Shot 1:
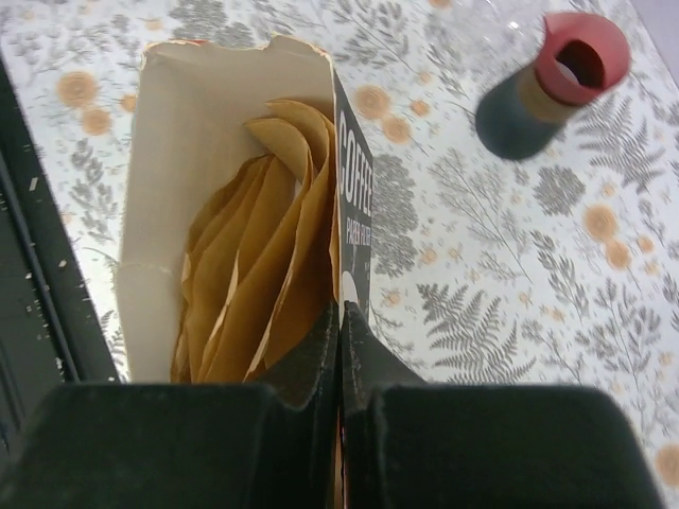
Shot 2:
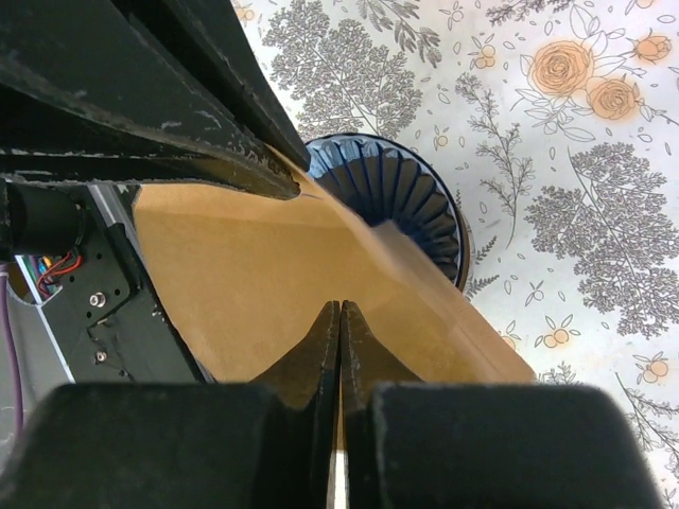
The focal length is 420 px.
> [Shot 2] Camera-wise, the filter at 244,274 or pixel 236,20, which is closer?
Pixel 236,20
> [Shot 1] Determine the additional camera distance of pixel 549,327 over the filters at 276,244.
29 cm
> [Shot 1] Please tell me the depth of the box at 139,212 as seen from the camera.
13 cm
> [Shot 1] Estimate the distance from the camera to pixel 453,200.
45 cm
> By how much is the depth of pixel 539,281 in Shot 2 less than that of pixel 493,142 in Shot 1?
16 cm
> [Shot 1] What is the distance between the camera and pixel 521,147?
44 cm
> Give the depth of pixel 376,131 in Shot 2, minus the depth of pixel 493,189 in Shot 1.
-13 cm
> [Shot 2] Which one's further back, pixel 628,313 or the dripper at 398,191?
Pixel 628,313
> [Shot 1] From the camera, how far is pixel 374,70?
46 cm
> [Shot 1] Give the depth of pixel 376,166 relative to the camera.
44 cm
